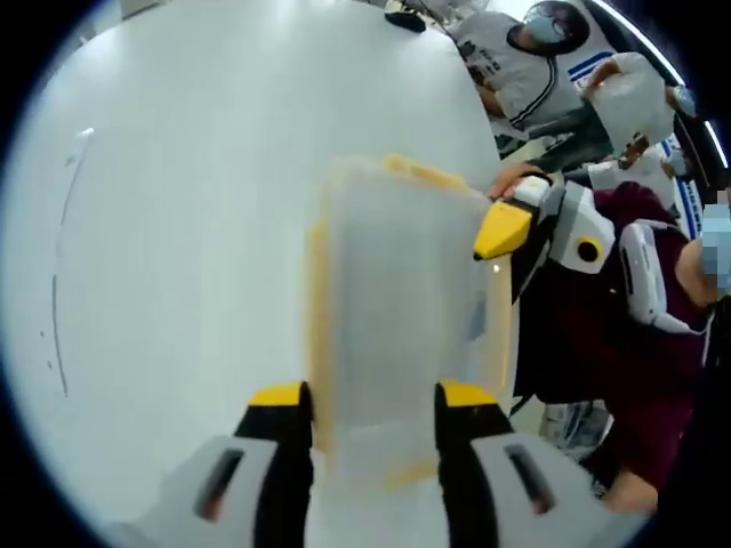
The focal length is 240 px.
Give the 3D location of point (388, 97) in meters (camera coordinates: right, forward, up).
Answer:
(0.024, 0.239, 0.216)

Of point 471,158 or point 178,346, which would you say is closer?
point 178,346

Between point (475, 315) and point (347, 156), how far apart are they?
21.6 centimetres

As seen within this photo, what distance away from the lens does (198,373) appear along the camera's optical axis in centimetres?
14.0

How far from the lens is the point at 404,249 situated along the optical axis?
22.2 centimetres

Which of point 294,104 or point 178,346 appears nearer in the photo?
point 178,346

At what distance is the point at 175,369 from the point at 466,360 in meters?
0.285

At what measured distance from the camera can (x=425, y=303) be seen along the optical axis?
22.5 centimetres

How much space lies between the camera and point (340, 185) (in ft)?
0.666

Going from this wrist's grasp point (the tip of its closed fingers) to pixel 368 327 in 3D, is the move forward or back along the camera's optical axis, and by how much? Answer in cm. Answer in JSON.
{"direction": "forward", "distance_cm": 7.6}

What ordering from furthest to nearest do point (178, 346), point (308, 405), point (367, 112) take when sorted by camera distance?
point (367, 112) → point (178, 346) → point (308, 405)

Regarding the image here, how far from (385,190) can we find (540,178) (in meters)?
0.144

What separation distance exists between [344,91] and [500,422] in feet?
1.015

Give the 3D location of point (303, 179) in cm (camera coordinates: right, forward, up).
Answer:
(-5.7, 19.0, 7.9)

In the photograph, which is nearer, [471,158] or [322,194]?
[322,194]

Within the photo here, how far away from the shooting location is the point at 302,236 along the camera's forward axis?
18.6cm

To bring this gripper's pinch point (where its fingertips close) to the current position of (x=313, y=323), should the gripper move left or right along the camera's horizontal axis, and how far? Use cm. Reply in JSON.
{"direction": "left", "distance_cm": 4.2}

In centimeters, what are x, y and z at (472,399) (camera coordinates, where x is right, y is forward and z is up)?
(4.3, 8.5, -5.4)

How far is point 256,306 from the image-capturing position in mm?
166

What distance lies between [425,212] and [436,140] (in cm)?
10.8

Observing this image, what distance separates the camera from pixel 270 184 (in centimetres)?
17.8

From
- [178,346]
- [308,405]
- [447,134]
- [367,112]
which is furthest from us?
[447,134]

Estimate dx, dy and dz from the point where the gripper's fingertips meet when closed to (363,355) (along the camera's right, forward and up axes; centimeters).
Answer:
(-0.3, 7.1, -2.0)

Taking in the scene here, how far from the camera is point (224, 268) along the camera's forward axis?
159 millimetres

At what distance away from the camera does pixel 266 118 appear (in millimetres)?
180

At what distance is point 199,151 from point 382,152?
18.0 centimetres

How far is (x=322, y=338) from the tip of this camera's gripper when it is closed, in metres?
0.069
